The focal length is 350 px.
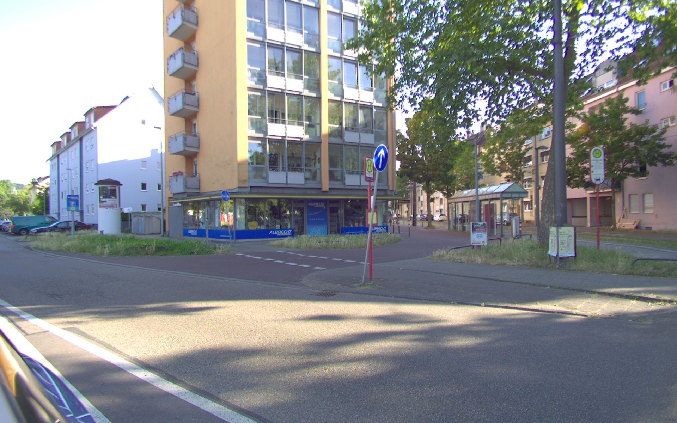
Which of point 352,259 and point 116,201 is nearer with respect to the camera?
point 352,259

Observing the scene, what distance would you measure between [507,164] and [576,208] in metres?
12.4

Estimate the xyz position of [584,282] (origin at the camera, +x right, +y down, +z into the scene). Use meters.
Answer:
(5.66, 1.58, 7.92)

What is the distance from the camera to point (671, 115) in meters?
26.3

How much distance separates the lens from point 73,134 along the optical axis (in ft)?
173

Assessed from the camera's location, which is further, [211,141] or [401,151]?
[401,151]

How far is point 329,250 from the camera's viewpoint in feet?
54.8

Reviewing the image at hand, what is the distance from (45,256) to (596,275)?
2139 centimetres

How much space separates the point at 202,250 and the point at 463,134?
12.6 m

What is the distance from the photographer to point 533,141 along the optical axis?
38.7 meters

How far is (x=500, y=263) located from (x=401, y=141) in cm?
2290

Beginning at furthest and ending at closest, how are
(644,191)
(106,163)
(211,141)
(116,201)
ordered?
(106,163) > (644,191) > (116,201) > (211,141)

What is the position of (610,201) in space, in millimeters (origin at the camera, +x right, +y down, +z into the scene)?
(30367, -888, 38508)

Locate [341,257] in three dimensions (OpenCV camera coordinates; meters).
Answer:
(0.32, 1.78, 13.68)

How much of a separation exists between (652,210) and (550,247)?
23225 mm

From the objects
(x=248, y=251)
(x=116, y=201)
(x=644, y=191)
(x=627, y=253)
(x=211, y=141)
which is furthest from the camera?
(x=644, y=191)

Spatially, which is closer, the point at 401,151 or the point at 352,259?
the point at 352,259

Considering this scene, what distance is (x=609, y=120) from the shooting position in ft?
88.1

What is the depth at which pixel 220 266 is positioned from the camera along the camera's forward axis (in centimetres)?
1156

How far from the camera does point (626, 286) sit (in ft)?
24.0

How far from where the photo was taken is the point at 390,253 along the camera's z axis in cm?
1476

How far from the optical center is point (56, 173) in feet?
204

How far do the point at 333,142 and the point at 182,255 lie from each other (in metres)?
11.6
